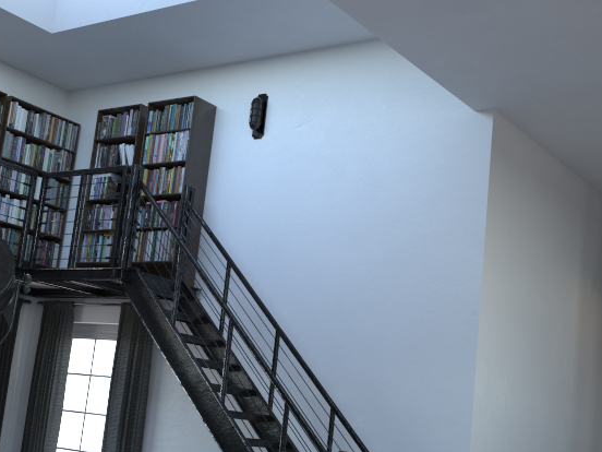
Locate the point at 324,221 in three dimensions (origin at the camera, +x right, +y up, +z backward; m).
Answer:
(0.18, 0.04, -7.55)

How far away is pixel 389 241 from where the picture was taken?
7.17m

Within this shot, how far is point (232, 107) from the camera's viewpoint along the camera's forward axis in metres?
8.38

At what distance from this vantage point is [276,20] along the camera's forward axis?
7495 mm

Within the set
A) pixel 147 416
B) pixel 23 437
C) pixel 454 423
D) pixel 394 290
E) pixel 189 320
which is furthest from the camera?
pixel 23 437

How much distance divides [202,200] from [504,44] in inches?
131

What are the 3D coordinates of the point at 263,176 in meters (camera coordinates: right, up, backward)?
(-0.31, 0.41, -8.00)

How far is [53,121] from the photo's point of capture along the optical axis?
30.1ft

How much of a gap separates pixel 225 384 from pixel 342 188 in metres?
1.84

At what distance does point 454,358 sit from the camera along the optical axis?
21.9 ft

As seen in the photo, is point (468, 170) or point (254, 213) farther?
point (254, 213)

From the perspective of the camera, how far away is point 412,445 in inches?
263

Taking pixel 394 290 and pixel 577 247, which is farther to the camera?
pixel 577 247

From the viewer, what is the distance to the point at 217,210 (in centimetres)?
820

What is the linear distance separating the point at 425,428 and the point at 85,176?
11.2ft

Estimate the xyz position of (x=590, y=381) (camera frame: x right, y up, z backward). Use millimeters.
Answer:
(2511, -1350, -8454)

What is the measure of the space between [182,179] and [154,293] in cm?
127

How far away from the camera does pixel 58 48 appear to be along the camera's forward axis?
8.55 m

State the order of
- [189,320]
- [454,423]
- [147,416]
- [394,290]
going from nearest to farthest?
[454,423] → [394,290] → [189,320] → [147,416]

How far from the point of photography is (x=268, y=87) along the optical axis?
323 inches

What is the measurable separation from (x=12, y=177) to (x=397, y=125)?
3.67m

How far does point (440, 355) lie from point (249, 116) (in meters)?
2.76
